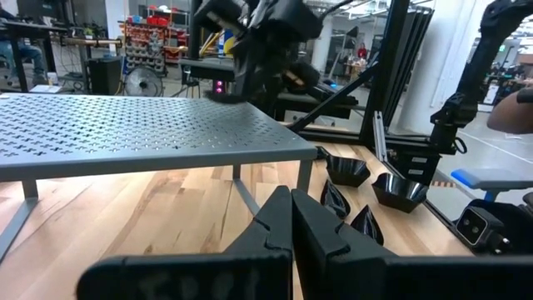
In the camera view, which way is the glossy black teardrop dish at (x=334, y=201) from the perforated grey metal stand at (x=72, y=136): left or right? Right
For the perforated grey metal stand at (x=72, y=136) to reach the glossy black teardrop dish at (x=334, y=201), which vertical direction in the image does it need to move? Down
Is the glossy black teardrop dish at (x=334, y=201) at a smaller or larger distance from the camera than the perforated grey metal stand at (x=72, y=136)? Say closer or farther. Farther
